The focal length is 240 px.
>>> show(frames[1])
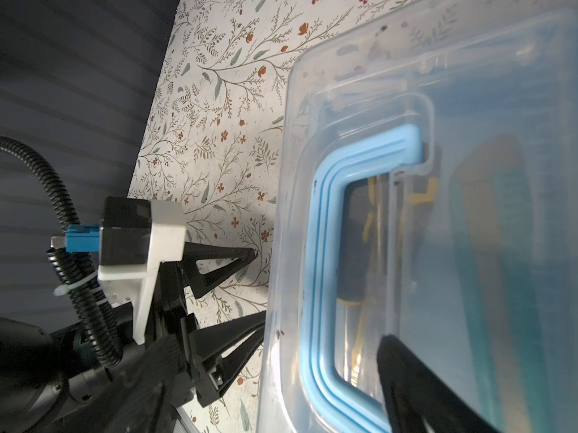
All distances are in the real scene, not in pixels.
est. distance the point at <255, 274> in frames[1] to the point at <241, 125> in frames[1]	8.1 inches
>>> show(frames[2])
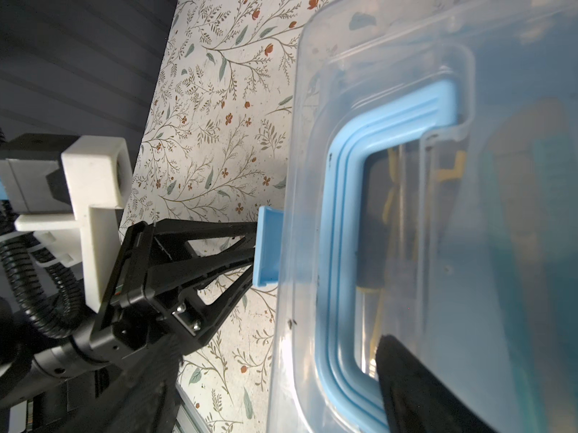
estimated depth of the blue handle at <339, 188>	4.2 inches
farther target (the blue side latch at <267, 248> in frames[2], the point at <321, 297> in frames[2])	The blue side latch at <267, 248> in frames[2]
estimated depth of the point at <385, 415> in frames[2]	3.7 inches
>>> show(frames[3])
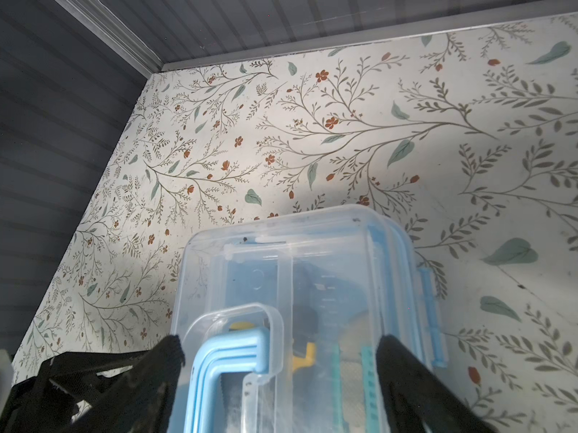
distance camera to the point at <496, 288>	7.4 inches
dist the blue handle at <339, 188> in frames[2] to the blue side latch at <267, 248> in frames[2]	2.8 inches
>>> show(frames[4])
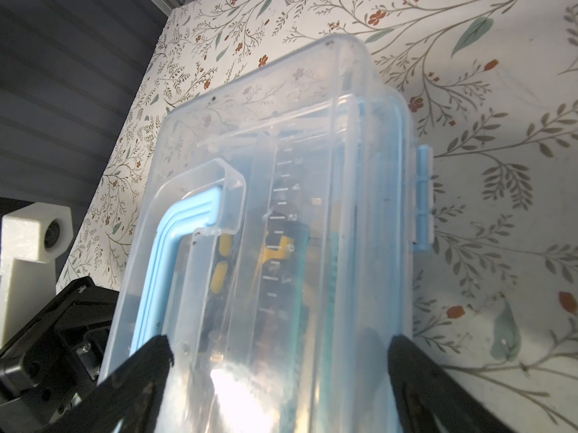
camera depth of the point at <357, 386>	4.0 inches
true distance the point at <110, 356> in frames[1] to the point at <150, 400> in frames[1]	5.2 inches
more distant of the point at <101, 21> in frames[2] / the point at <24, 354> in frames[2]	The point at <101, 21> in frames[2]
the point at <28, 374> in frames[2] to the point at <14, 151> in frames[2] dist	5.5 inches
